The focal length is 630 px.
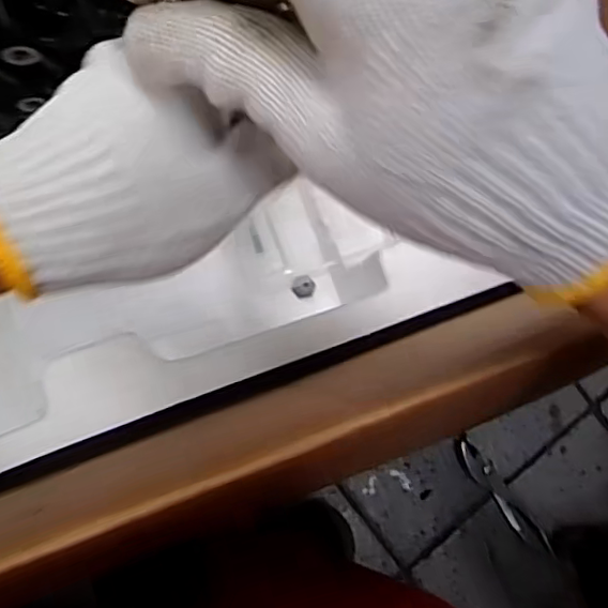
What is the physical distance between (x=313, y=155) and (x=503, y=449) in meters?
0.666

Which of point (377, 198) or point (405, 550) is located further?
point (405, 550)

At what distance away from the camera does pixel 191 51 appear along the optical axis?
17.5 cm

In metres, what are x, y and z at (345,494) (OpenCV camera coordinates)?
(0.047, 0.219, 0.729)

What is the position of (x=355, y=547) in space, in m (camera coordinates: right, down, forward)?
(0.058, 0.273, 0.709)

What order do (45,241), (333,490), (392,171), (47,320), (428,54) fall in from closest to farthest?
(428,54) → (392,171) → (45,241) → (47,320) → (333,490)

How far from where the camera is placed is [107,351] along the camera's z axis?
482 mm

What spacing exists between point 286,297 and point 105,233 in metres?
0.473

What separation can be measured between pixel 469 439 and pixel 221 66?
65.6 centimetres

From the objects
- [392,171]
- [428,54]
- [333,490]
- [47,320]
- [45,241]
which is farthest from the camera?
[333,490]

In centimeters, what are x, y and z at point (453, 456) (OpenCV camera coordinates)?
(17.5, 17.9, 74.3)

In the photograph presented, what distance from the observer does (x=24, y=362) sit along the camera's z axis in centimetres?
63.5

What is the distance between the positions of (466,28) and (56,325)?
0.593 metres

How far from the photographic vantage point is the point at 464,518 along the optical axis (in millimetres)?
741

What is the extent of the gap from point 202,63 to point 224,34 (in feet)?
0.034

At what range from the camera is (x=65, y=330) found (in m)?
0.653

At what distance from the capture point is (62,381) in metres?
0.476

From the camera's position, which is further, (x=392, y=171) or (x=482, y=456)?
(x=482, y=456)

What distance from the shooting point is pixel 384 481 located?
0.737 metres

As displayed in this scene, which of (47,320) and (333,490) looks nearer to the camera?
(47,320)

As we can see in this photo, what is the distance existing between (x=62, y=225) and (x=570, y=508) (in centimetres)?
73.5

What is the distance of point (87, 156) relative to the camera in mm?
198

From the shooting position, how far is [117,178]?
7.87 inches
